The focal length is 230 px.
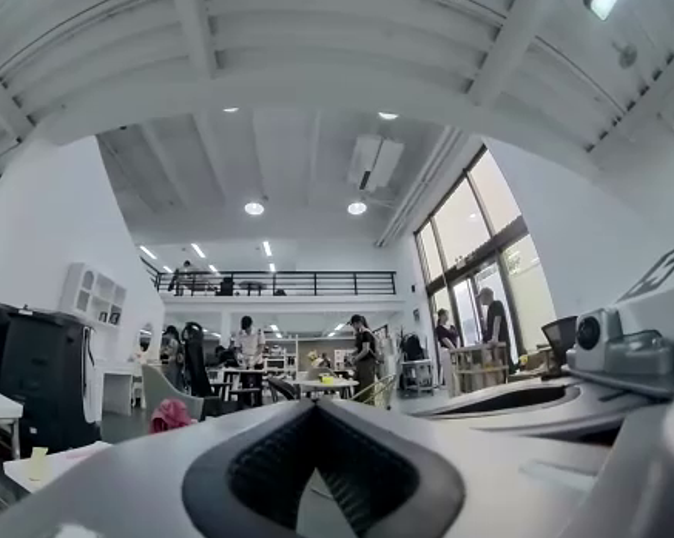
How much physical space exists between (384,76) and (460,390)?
3449mm

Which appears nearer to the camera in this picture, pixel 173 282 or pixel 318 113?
pixel 318 113

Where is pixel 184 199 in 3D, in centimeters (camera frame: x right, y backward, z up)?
(-476.2, -633.6, 228.2)

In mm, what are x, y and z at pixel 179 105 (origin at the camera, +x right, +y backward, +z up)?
(-976, -1136, 1083)

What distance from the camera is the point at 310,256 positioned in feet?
23.95

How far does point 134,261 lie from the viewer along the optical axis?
3154 millimetres

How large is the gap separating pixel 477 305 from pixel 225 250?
7.20 metres

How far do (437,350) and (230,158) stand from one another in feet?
24.20

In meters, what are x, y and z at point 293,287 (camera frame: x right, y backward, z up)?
(-1.306, -6.922, -0.555)

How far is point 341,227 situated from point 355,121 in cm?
330.8

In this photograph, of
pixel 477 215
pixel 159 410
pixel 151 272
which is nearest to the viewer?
pixel 159 410

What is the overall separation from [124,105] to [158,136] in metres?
5.17

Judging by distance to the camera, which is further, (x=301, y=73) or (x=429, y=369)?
(x=429, y=369)

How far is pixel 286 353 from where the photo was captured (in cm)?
645.8

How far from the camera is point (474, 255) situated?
4.34 metres

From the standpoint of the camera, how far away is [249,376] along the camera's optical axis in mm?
2890

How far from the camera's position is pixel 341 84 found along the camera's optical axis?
4.143 feet

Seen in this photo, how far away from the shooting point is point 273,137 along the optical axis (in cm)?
520.1

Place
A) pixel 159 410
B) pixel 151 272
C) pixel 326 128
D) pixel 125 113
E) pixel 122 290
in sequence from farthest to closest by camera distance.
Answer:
pixel 151 272 → pixel 326 128 → pixel 122 290 → pixel 125 113 → pixel 159 410

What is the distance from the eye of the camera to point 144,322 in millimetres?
3257

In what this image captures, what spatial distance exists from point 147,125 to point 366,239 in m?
6.85

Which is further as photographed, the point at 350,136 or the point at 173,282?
the point at 173,282

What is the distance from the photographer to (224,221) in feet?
22.44
